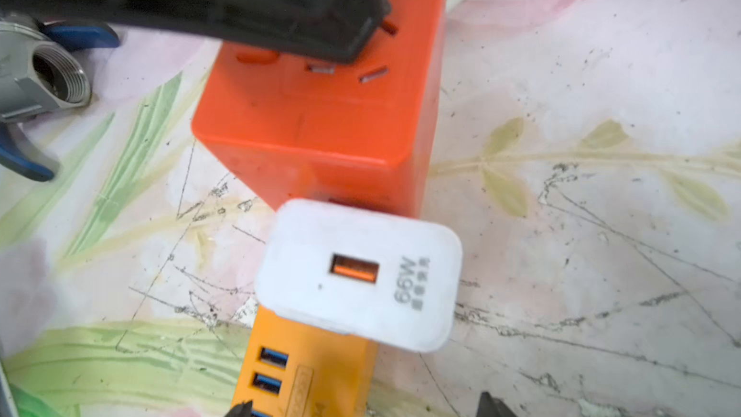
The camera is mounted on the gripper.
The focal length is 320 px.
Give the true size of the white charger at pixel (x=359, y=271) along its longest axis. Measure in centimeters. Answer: Roughly 5.1 centimeters.
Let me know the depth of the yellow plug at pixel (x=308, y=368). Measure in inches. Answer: Roughly 4.3 inches.
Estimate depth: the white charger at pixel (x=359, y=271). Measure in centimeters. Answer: 8.3 centimeters from the camera.
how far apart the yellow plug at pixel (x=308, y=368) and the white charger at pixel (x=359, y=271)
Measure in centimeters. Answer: It comes to 4.7 centimeters.
